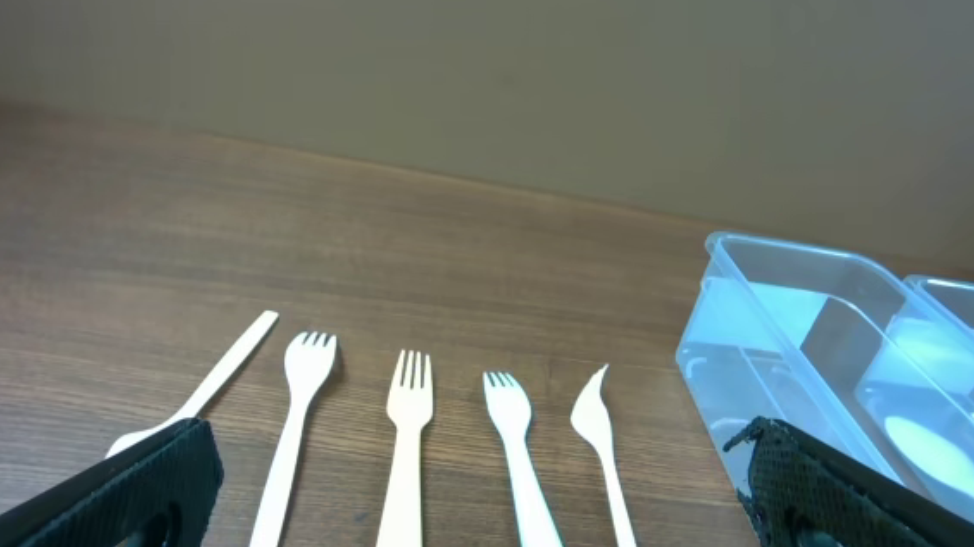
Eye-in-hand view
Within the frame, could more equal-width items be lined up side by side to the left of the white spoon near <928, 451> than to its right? yes
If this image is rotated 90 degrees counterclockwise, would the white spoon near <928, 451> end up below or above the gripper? above
